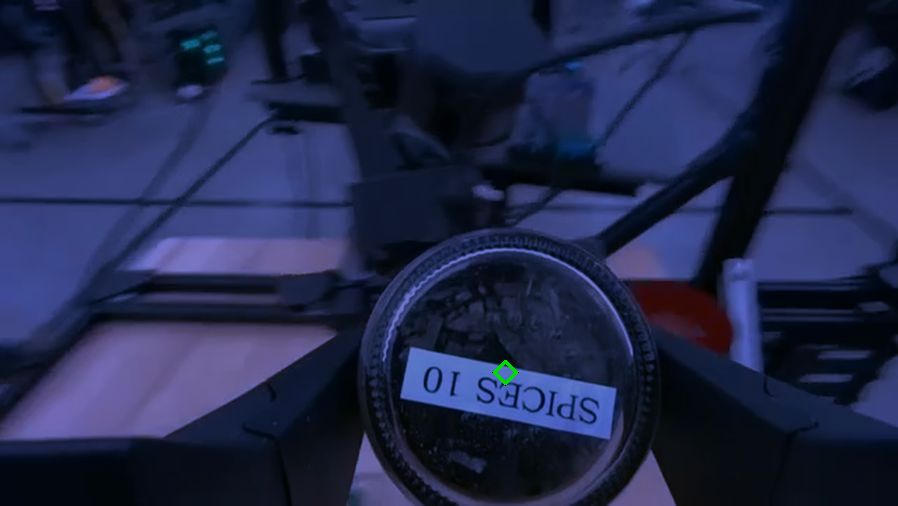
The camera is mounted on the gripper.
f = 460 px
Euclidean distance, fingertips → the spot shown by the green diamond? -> 2.6cm
